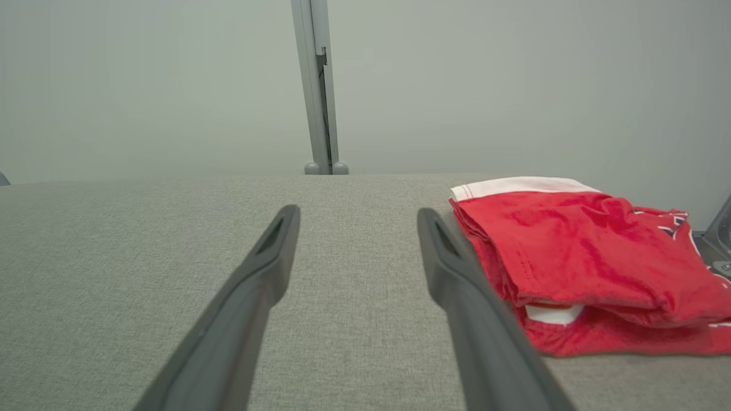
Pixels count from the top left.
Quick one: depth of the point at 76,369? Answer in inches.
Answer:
7.8 in
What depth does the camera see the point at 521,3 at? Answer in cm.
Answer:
52.8 cm
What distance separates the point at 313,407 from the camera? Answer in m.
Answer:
0.182 m
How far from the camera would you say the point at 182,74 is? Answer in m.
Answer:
0.641 m
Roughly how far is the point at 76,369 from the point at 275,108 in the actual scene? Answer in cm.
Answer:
57.6 cm
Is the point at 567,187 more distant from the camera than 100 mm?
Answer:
yes
